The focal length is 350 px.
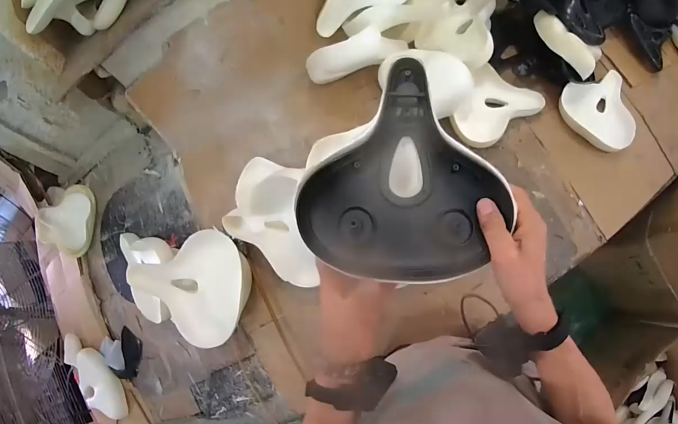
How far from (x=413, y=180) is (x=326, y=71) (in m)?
0.410

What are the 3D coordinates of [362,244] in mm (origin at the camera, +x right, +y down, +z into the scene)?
(24, 33, 350)

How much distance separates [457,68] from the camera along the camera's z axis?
653mm

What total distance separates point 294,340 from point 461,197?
0.546 meters

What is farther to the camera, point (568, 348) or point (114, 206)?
point (114, 206)

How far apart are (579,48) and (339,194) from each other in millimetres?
713

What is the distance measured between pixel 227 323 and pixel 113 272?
1.618 ft

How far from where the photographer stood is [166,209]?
0.847m

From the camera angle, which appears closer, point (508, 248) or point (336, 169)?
point (508, 248)

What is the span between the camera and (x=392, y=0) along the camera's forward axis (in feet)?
2.196

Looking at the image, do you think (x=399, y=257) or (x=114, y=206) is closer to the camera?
(x=399, y=257)

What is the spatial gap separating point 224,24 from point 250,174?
1.161 ft

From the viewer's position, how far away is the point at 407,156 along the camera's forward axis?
1.207 ft

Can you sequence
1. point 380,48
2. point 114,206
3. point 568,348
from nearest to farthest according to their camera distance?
point 568,348, point 380,48, point 114,206

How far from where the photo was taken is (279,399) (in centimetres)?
73.9

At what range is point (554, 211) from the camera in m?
0.689

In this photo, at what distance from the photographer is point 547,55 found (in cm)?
73.4

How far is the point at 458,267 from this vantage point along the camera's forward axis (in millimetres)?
337

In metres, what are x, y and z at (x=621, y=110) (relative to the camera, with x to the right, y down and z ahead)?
(0.727, -0.267, 0.654)

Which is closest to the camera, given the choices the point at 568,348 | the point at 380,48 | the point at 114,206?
the point at 568,348

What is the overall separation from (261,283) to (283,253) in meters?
0.154

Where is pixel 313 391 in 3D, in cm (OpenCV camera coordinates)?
(-3.6, 20.5, 36.2)

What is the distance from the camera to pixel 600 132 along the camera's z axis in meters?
0.664
